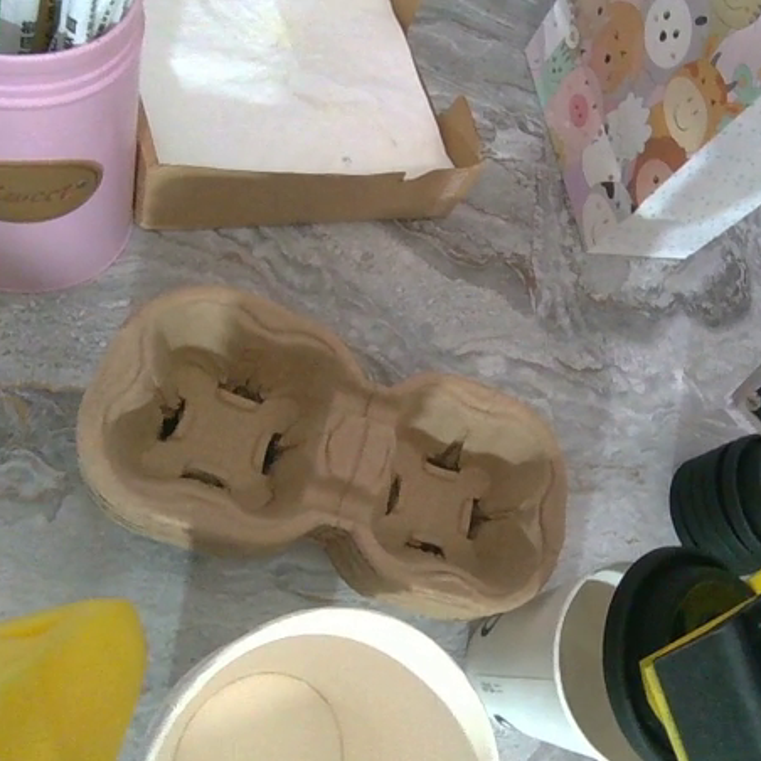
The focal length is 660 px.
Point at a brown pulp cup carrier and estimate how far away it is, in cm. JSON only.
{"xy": [327, 447], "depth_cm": 28.6}
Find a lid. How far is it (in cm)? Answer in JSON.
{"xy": [635, 630], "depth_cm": 25.2}
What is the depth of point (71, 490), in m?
0.308
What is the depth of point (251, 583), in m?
0.328
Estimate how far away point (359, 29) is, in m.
0.463
